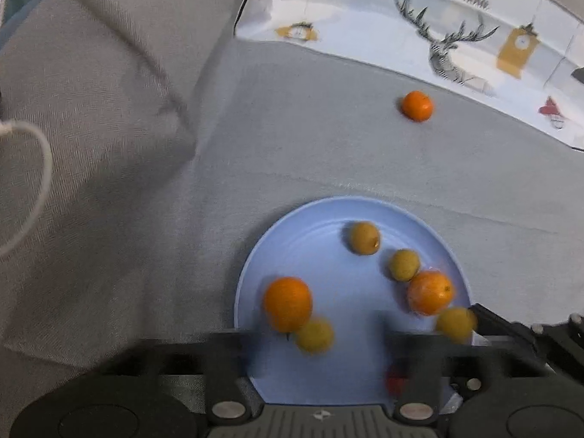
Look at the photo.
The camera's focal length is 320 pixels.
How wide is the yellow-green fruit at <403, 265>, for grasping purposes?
2.4cm
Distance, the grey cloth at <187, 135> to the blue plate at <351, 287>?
18.2cm
